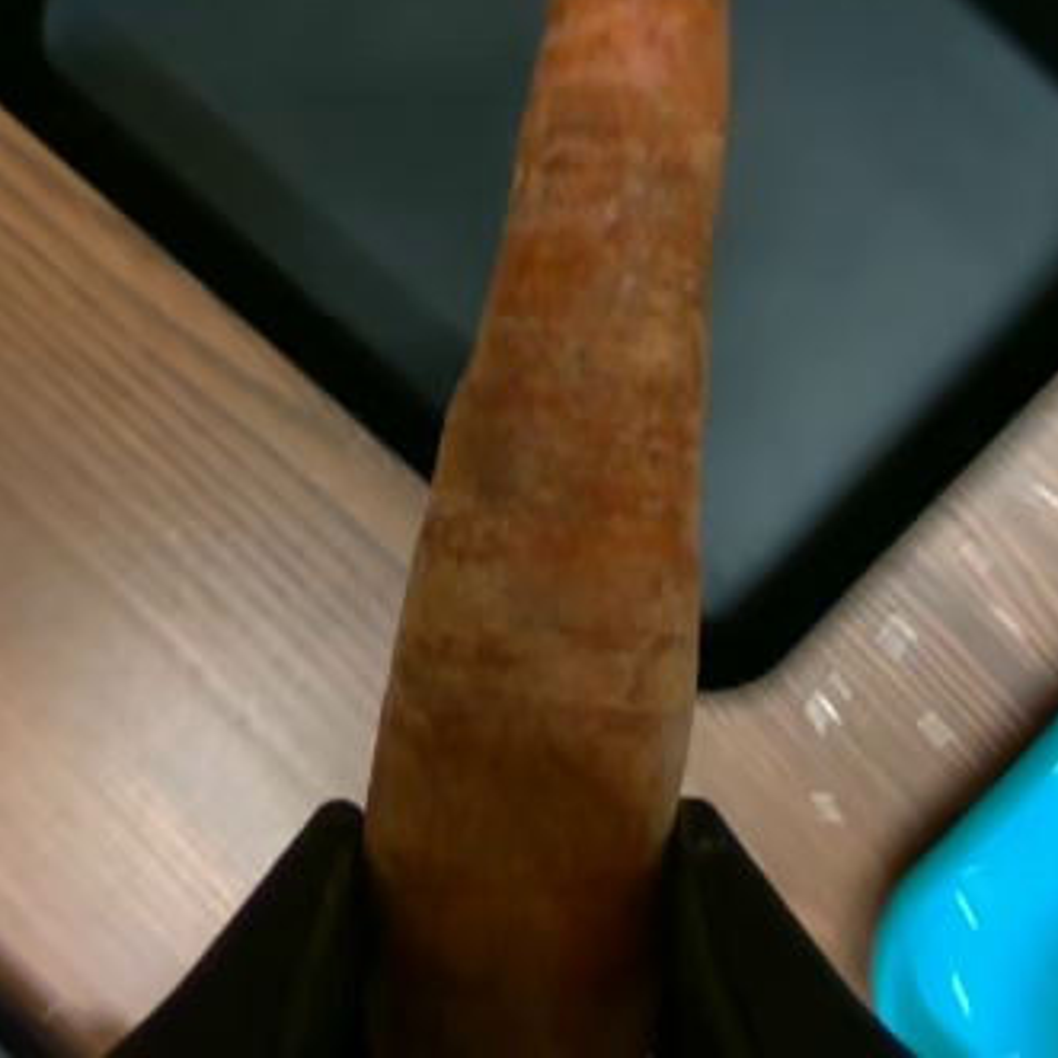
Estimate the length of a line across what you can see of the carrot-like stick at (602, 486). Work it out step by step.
Physical size ≈ 2.2 cm
Edges: (440, 466), (696, 499)
Size in the image = √((696 - 440)² + (499 - 466)²) = 258 px
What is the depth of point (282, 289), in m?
0.286
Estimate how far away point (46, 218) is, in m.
0.289
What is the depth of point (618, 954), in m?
0.076
